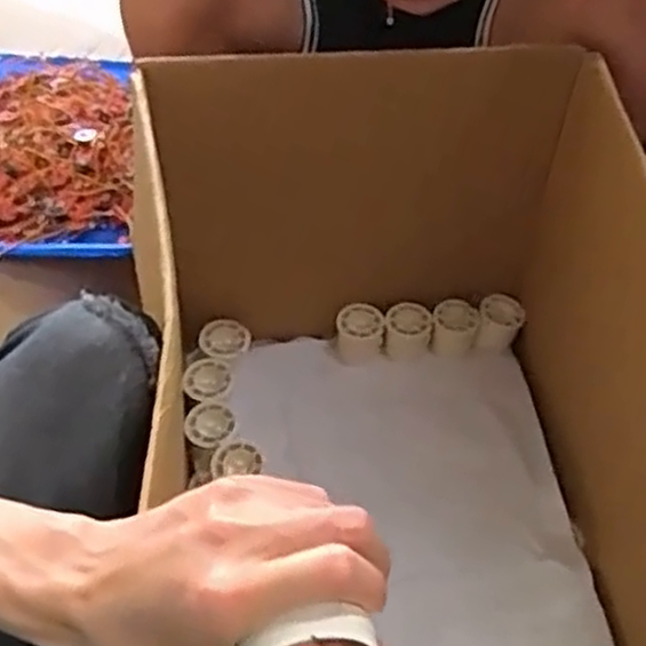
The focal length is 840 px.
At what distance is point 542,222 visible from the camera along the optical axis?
759 mm

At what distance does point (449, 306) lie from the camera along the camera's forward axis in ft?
3.319

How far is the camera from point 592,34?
2.693ft

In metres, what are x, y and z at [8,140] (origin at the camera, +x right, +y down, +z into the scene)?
(-0.336, -0.197, 0.947)

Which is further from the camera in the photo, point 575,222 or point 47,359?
point 575,222

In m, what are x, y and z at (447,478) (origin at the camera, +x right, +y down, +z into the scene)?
(0.139, 0.172, 0.918)

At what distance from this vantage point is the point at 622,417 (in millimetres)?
729

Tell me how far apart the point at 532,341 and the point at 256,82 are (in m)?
0.381

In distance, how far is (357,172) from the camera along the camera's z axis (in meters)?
0.780

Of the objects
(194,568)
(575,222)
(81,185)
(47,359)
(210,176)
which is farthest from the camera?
(81,185)

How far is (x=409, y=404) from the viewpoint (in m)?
0.964

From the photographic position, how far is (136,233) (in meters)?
0.851

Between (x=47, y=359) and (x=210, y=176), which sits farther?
(x=210, y=176)

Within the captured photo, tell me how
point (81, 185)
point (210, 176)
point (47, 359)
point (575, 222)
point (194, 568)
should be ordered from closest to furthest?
1. point (194, 568)
2. point (47, 359)
3. point (575, 222)
4. point (210, 176)
5. point (81, 185)

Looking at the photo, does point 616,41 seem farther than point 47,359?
Yes

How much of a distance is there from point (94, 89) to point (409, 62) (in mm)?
461

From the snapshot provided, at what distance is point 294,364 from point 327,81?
37.9 cm

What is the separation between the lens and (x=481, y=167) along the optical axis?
29.26 inches

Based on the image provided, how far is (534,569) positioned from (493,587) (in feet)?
0.153

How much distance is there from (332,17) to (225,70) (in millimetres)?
311

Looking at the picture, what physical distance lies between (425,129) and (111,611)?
0.529 m

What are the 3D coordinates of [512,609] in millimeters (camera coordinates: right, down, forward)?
(196, 295, 847)

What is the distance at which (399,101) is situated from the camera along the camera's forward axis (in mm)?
729
